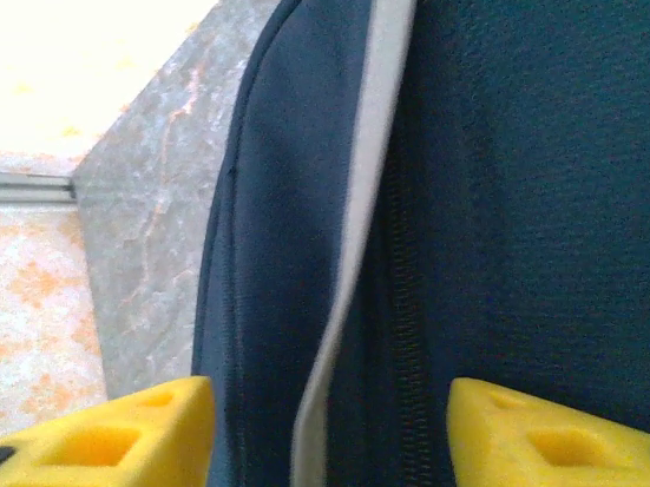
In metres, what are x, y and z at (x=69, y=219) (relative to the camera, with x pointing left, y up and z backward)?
(0.345, 0.032, -0.623)

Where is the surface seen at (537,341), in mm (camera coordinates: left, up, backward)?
(-40, -18, -86)

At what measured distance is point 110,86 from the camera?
42.6 centimetres

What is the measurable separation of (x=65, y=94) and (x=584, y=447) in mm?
481

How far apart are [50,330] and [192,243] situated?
12.94 inches

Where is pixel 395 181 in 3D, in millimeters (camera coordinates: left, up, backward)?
(-15, 13, -98)

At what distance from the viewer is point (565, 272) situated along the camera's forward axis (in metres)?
0.081

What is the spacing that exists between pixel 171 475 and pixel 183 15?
364 millimetres

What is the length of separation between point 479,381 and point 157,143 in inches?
14.99

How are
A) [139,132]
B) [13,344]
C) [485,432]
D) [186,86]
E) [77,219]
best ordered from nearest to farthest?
[485,432]
[186,86]
[139,132]
[13,344]
[77,219]

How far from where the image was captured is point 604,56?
82mm

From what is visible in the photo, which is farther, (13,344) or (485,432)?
(13,344)

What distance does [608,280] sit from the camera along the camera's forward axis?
0.270ft

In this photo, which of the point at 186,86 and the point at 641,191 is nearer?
the point at 641,191

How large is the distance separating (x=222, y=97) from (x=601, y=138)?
29.7 cm

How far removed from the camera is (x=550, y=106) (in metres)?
0.082

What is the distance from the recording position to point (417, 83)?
0.094 meters

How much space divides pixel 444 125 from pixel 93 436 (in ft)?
0.274

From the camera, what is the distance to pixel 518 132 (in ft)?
0.280

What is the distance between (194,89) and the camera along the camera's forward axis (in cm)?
36.1

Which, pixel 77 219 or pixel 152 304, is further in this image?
pixel 77 219

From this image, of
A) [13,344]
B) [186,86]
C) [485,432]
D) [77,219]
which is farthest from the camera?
[77,219]

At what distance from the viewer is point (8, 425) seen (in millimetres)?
527
